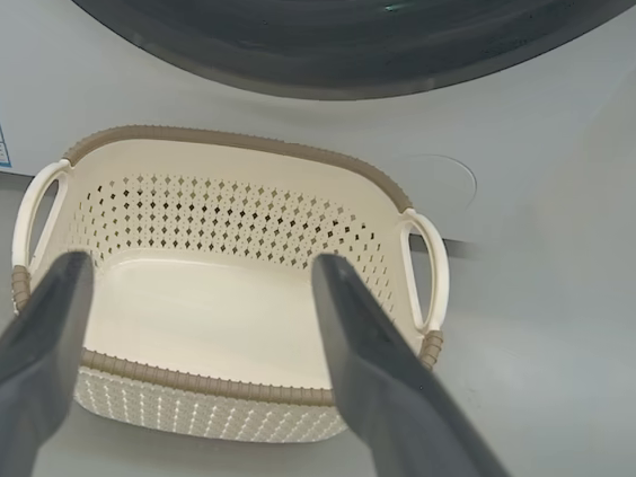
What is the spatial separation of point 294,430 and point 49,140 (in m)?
0.337

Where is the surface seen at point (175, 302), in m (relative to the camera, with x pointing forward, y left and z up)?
(0.508, 0.133, -0.062)

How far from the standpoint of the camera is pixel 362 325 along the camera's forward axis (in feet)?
0.286

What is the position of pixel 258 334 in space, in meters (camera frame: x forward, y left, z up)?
(0.515, 0.055, -0.089)

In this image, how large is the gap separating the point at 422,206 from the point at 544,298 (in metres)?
0.185

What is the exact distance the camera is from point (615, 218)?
77.7 centimetres

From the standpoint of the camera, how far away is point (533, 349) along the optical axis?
0.600 meters

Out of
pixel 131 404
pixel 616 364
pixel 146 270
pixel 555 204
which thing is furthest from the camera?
pixel 555 204

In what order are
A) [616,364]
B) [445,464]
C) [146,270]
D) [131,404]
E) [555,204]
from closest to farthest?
[445,464] → [131,404] → [146,270] → [616,364] → [555,204]

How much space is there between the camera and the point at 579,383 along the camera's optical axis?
1.931 ft

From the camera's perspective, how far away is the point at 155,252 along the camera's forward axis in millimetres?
524

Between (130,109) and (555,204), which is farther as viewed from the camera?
(555,204)

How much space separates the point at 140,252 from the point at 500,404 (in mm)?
361

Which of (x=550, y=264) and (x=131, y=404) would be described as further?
(x=550, y=264)

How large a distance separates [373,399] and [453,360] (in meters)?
0.510

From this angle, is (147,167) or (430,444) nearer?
(430,444)

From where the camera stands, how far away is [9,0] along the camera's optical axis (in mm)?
375

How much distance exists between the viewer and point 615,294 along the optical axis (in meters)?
0.684

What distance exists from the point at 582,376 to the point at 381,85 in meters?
0.375

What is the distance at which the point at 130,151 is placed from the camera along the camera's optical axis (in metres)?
0.443

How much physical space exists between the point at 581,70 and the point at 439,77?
0.433 feet

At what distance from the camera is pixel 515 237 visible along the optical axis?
0.702 meters

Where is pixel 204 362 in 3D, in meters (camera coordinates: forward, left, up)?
(0.479, 0.098, -0.109)
